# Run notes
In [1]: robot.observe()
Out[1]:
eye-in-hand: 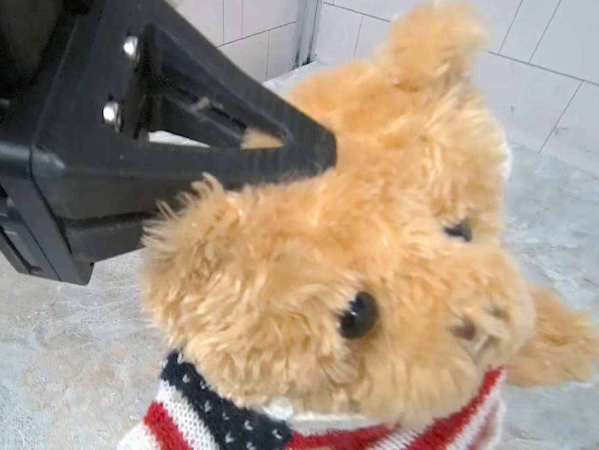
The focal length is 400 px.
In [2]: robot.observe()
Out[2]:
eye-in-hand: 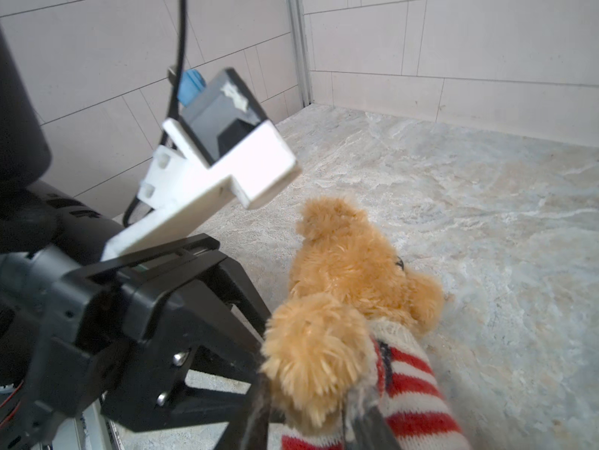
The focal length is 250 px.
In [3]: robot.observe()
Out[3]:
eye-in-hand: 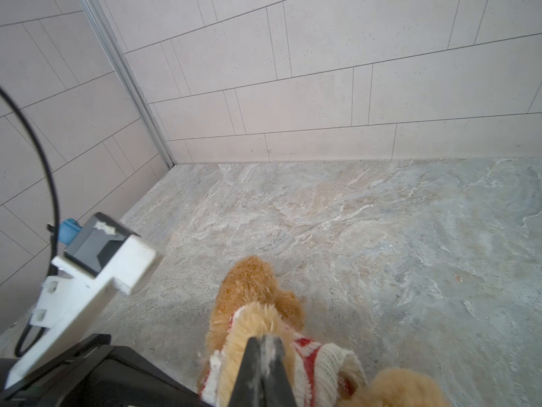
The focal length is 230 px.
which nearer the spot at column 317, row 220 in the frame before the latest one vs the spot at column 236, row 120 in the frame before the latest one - the spot at column 236, row 120 in the frame before the latest one
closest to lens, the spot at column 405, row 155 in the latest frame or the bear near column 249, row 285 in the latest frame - the bear near column 249, row 285 in the latest frame
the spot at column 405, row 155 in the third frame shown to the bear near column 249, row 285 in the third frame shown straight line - 53.0 cm
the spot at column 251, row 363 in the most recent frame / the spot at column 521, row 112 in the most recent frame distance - 65.9 cm
